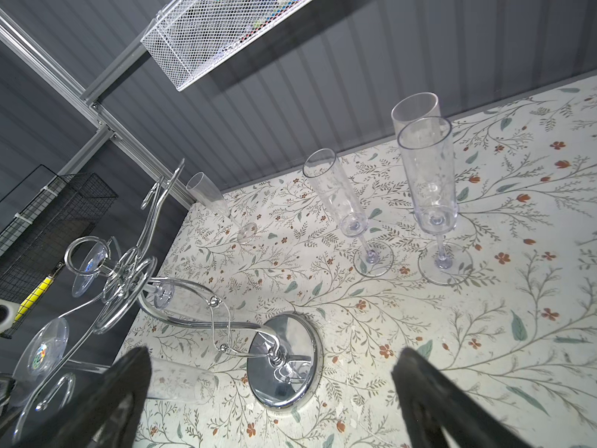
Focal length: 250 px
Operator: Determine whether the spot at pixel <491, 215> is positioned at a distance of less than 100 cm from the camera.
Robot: yes
